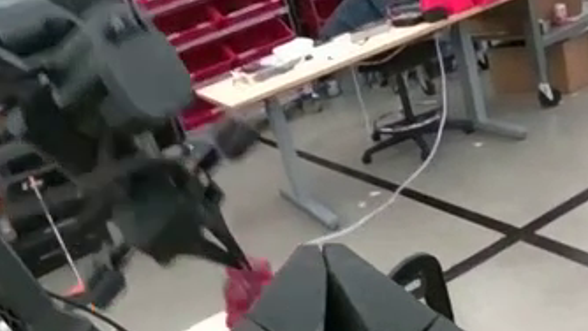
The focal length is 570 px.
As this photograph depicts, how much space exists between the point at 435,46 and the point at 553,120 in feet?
2.494

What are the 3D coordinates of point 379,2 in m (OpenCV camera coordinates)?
(0.490, -0.948, 3.348)

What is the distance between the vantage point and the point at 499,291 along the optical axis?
201.0cm

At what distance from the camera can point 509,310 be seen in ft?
6.239

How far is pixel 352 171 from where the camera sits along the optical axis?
11.053 feet

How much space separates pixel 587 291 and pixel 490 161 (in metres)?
1.163

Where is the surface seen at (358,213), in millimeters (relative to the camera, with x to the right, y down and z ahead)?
(313, 241, 2856)

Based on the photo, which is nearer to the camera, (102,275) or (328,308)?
(328,308)

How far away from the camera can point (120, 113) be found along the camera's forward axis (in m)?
0.336

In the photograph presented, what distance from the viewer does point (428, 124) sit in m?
3.375

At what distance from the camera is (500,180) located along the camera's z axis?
274.6 centimetres

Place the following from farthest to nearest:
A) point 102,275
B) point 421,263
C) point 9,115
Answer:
point 421,263
point 102,275
point 9,115

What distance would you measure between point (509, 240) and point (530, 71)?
1.546 meters

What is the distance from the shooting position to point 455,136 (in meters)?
3.416

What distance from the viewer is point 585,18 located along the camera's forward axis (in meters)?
3.383

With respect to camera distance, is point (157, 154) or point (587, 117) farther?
point (587, 117)

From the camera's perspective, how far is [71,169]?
0.381 m

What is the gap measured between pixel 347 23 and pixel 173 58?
3.039m

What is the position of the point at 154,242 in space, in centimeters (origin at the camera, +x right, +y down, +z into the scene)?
(-9.7, 5.2, 38.6)

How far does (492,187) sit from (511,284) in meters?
0.768

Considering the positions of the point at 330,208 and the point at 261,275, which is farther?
the point at 330,208

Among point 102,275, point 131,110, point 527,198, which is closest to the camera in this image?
point 131,110

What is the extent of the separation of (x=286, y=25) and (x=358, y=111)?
3.030ft
